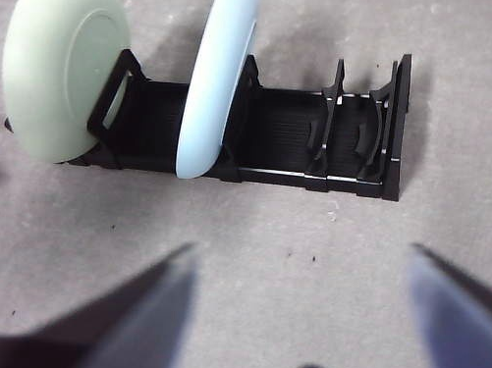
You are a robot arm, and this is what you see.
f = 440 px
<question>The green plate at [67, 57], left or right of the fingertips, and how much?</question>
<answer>20.3 cm to the left</answer>
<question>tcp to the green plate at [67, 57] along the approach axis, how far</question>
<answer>27.5 cm</answer>
